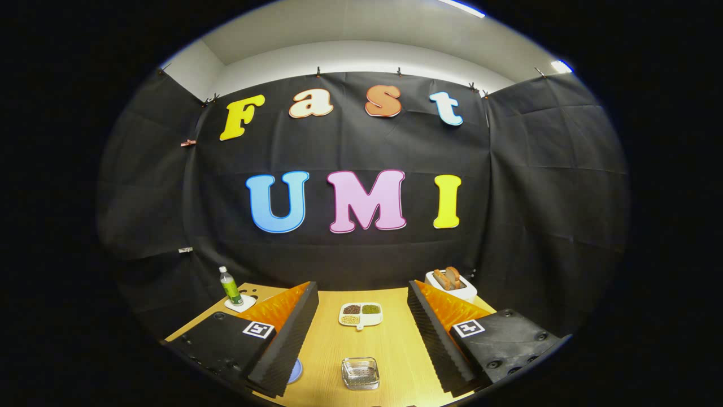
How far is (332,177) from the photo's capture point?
0.786 m

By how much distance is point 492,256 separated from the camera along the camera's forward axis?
30.58 inches

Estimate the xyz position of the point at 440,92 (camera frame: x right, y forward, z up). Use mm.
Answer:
(405, 750, 737)

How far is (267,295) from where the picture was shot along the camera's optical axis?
27.85 inches

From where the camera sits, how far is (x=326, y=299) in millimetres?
705

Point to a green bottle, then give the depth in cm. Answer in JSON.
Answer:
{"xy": [230, 286], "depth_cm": 54.6}

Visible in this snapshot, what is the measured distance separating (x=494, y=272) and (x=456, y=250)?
0.271 metres

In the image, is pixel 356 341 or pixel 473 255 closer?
pixel 356 341

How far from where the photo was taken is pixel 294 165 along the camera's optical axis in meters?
0.774

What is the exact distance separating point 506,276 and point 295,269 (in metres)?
1.061

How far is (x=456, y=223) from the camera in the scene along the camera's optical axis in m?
0.825

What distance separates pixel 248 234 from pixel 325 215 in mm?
429

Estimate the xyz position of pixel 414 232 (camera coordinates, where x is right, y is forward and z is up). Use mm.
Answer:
(224, 822, -110)

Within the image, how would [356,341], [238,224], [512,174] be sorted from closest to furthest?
1. [356,341]
2. [512,174]
3. [238,224]

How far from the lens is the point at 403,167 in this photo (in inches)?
31.11

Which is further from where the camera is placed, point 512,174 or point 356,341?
point 512,174

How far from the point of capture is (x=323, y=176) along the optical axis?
78.4 cm

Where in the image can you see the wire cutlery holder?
(360,373)

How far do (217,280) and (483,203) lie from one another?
1.601 metres
